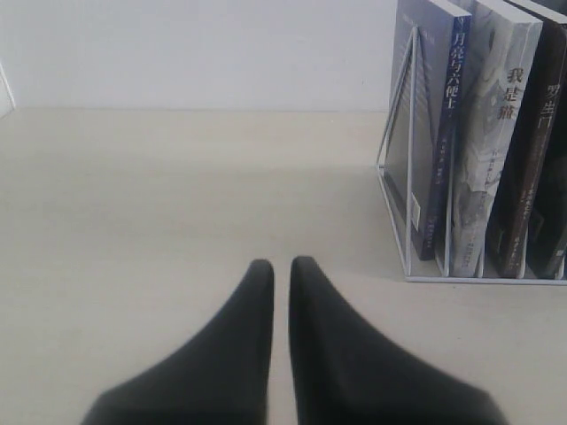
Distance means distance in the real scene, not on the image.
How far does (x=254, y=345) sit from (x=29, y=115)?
0.75 metres

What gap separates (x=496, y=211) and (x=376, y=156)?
8.62 inches

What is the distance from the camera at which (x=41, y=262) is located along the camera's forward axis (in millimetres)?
410

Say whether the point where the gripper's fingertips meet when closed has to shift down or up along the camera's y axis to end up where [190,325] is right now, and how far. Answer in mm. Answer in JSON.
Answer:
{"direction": "down", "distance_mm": 73}

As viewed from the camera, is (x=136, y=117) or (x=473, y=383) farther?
(x=136, y=117)

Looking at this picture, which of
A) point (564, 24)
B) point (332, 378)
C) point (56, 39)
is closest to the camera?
point (332, 378)

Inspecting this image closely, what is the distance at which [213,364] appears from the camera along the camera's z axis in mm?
65

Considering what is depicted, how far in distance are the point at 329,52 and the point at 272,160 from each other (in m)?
0.20

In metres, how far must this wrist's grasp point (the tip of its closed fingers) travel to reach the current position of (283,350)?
0.22

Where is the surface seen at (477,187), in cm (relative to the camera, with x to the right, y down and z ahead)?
(15.5, -0.4, 34.8)

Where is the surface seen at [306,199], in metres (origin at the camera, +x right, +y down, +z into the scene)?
(0.028, 0.008, 0.489)

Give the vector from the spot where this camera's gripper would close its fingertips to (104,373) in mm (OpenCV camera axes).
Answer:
(-128, 96, 193)

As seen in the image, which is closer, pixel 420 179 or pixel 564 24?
pixel 564 24

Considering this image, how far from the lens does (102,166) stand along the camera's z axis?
55.8cm

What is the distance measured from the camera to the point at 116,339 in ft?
1.10

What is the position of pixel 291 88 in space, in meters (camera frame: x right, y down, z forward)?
(0.015, -0.161, 0.671)

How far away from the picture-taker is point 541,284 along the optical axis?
37.7 centimetres

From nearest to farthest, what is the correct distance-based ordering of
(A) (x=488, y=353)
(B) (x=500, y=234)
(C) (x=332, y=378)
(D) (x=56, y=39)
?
(C) (x=332, y=378) → (A) (x=488, y=353) → (B) (x=500, y=234) → (D) (x=56, y=39)

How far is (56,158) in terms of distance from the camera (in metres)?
0.58

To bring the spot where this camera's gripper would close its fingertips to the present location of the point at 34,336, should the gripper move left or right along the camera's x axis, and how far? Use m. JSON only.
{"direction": "left", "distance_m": 0.193}

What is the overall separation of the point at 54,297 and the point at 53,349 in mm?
55

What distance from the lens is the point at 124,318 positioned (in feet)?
1.16

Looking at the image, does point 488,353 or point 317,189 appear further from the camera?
point 317,189

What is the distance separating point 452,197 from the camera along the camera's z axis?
0.37 m

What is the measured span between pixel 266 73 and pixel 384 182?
266mm

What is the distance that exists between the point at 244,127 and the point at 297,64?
4.85 inches

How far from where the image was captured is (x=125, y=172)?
546 mm
